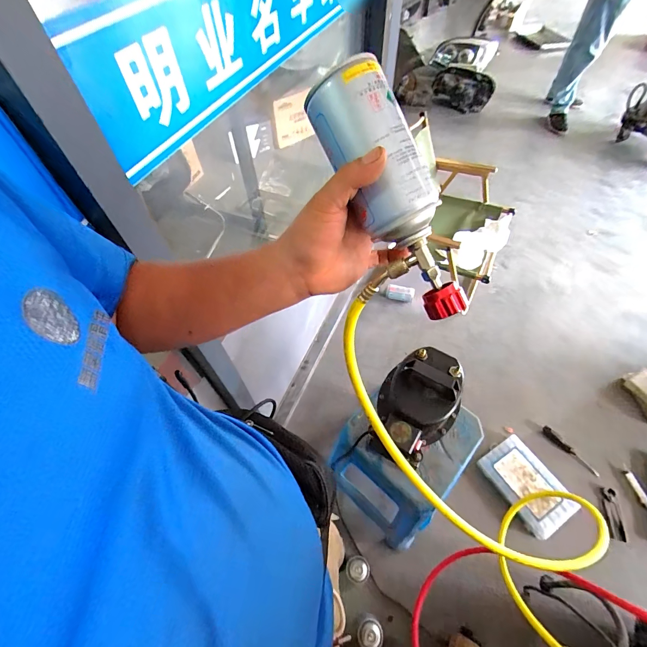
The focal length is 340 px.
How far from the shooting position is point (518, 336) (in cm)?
158.1

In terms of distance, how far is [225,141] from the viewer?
2.056 meters

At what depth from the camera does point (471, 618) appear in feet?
3.473

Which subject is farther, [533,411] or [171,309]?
[533,411]

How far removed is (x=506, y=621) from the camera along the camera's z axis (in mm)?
1049

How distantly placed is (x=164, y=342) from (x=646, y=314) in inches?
87.24

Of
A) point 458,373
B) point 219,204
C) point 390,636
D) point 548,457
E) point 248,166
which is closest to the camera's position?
point 458,373

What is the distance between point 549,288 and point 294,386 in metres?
1.351

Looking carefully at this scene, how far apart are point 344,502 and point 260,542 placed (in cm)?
99.0

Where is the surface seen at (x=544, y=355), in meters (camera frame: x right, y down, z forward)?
(0.981, 0.144, 1.509)

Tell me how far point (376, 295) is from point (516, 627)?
1301 mm

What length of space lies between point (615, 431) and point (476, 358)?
0.551 metres

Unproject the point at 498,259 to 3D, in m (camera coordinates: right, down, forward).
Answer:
(0.911, -0.334, 1.772)

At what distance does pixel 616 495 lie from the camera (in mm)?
1188

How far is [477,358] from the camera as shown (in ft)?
5.056

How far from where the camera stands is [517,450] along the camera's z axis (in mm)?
1220

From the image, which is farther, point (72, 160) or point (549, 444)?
point (549, 444)

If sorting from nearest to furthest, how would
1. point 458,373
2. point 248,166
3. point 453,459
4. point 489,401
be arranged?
point 458,373, point 453,459, point 489,401, point 248,166

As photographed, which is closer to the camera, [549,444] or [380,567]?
[380,567]

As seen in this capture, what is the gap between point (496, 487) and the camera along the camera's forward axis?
3.764ft

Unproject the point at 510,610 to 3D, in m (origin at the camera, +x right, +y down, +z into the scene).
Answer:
(0.582, 0.897, 1.061)

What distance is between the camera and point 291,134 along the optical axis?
102.06 inches

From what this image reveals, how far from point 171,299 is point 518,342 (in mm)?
1623
